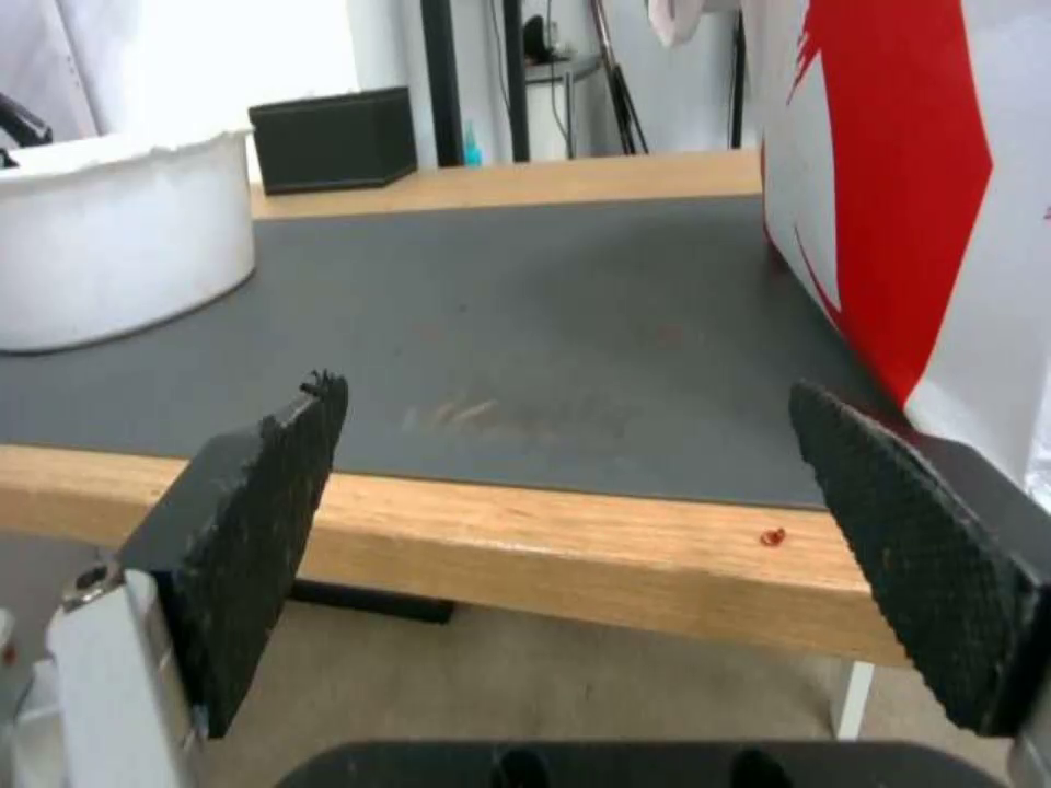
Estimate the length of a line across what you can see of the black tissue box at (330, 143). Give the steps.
Real size ≈ 22.6 cm
Endpoints: (258, 153), (413, 133)
Size in the image = √((413 - 258)² + (153 - 133)²) = 156 px
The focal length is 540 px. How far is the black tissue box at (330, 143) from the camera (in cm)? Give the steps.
Depth = focal length · real size / size in the image = 540 · 22.6 / 156 = 78.2 cm
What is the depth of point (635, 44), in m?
2.725
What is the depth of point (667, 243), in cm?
42.5
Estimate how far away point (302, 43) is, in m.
0.842
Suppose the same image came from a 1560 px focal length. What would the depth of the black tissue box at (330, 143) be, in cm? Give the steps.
Depth = focal length · real size / size in the image = 1560 · 22.6 / 156 = 226.0 cm
